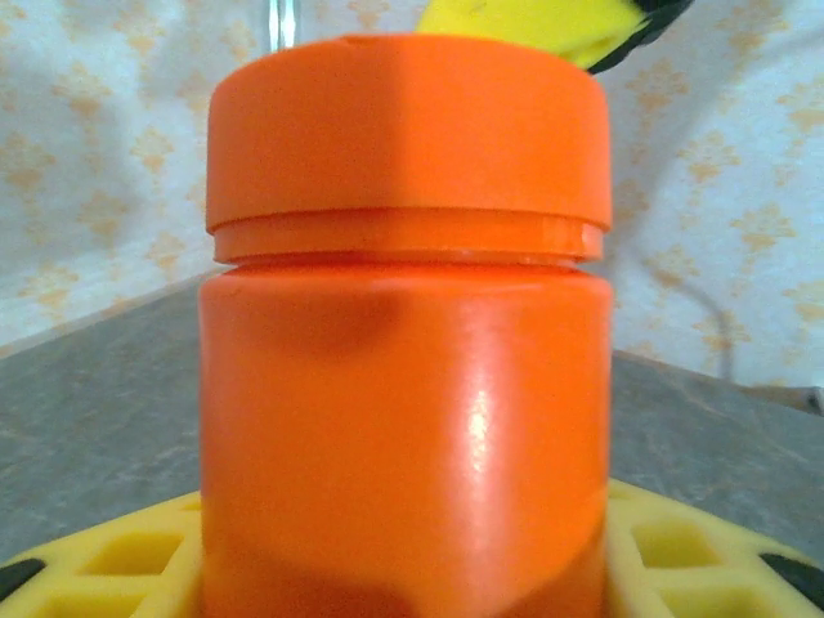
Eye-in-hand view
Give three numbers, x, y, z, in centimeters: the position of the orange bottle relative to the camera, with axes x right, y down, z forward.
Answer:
(0.0, 0.2, 5.0)
